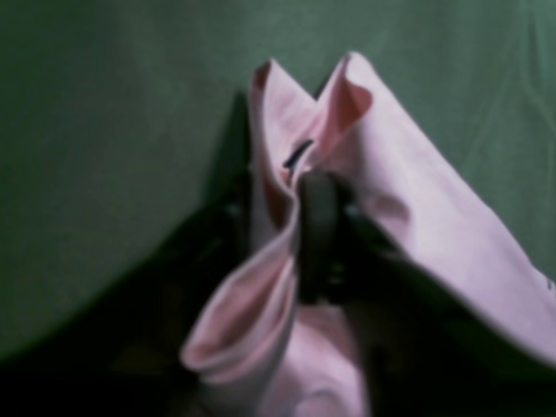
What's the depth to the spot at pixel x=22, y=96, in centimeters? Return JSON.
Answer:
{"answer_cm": 9.4}
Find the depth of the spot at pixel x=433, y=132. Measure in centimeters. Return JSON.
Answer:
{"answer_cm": 14.5}
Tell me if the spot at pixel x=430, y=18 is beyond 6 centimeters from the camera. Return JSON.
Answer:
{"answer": true}
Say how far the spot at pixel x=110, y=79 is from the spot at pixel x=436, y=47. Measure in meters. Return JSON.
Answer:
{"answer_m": 0.136}
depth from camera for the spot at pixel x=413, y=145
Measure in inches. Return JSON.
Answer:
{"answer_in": 5.4}
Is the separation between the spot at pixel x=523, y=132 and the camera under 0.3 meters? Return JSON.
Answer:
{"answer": true}
